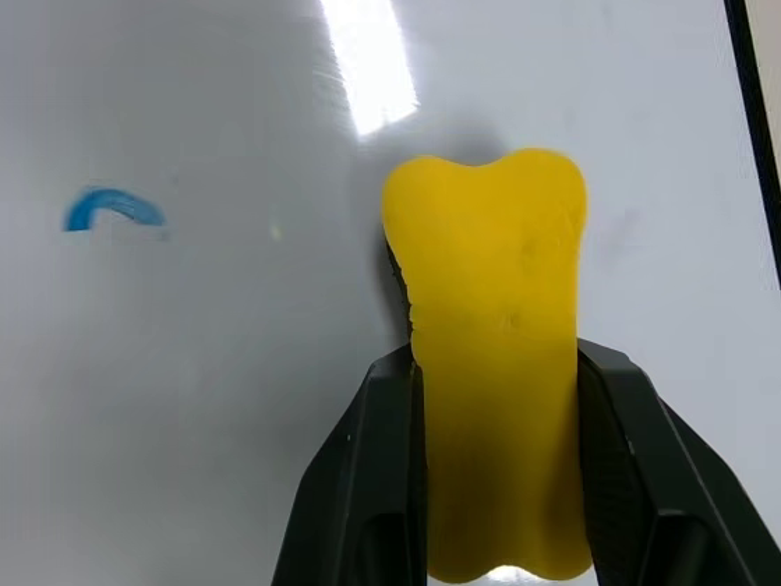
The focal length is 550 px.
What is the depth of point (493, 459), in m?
0.08
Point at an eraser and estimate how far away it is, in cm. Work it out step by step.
Pixel: (488, 355)
Opposite edges: (483, 165), (494, 568)
Apparent size = sqrt((494 - 483)^2 + (568 - 165)^2) = 403 px
Real size: about 6.4 cm
Depth = focal length * real size / apparent size = 550 * 6.4 / 403 = 8.7 cm
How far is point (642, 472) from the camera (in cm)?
6.5
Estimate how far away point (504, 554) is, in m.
0.09
